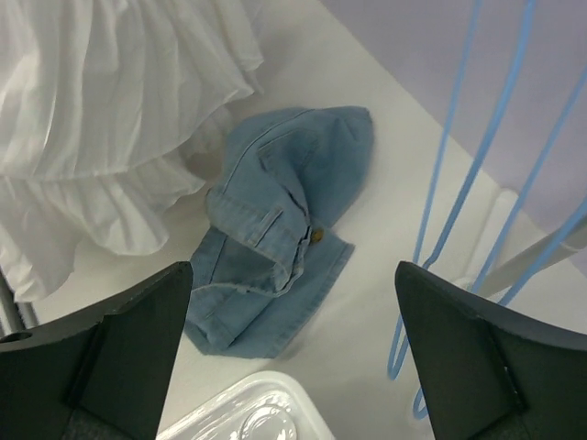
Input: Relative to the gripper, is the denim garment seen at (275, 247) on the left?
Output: yes
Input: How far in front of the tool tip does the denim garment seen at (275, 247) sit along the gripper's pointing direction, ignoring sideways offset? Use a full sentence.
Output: The forward distance from the fingertips along the gripper's pointing direction to the denim garment seen at (275, 247) is 16.4 cm.
